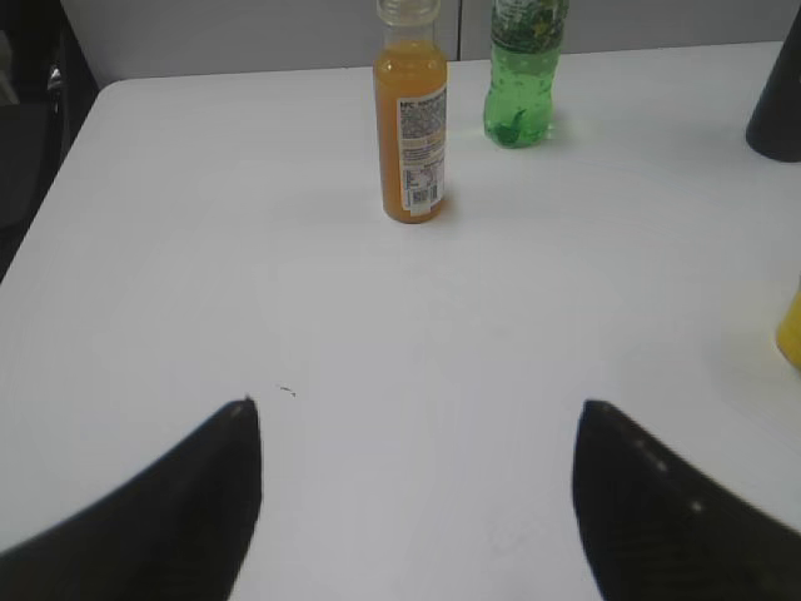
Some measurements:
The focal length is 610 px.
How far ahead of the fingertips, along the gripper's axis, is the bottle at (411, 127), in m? 0.344 m
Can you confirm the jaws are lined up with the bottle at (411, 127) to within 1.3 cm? no
